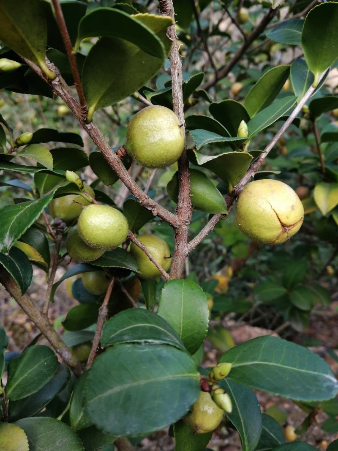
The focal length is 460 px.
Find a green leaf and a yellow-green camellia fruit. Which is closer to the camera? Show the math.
Green leaf: at (140, 387), depth: about 20.2 cm
Yellow-green camellia fruit: at (269, 212), depth: about 25.4 cm
Comparison: 20.2 < 25.4
Closer to the camera: green leaf
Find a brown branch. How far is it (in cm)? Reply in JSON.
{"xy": [104, 146], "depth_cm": 23.8}
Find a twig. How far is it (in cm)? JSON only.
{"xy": [100, 323], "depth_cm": 29.8}
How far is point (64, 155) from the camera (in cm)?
30.2
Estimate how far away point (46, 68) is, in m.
0.22
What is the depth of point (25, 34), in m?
0.21
